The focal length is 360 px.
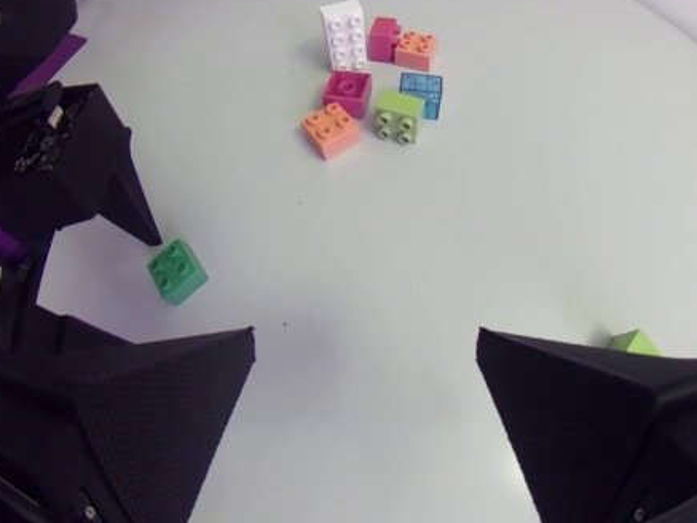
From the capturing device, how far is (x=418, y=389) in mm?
201

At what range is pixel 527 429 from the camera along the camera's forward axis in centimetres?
8.1

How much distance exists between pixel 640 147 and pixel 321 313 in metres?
0.309

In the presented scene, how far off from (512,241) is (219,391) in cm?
20.2

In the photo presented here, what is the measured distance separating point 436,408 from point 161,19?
0.553 m

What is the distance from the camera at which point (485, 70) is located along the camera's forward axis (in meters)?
0.277

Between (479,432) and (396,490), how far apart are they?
2.35 inches

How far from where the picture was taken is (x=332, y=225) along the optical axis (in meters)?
0.241

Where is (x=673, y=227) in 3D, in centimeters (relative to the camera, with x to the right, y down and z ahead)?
(26.9, -2.5, 21.1)

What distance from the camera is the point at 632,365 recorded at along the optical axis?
5.5cm

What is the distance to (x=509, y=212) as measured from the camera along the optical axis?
0.756 ft

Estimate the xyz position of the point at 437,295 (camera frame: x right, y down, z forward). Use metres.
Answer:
(0.055, 0.021, 0.218)

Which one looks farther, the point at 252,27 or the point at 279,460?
the point at 252,27

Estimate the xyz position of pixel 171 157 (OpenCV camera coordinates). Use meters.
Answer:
(-0.154, -0.088, 0.278)

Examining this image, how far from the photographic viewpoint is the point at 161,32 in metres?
0.359

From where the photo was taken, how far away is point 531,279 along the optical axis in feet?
0.702

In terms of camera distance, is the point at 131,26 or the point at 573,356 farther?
the point at 131,26

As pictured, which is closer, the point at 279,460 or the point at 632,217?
the point at 279,460

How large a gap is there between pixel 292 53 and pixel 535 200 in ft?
0.839

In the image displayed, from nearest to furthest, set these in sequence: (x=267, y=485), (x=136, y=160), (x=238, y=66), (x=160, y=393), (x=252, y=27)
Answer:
(x=160, y=393) < (x=267, y=485) < (x=136, y=160) < (x=238, y=66) < (x=252, y=27)

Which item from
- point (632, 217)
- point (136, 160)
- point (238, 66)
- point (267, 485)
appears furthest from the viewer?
point (238, 66)

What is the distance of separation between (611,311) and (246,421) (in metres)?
0.251

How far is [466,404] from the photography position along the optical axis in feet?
0.639
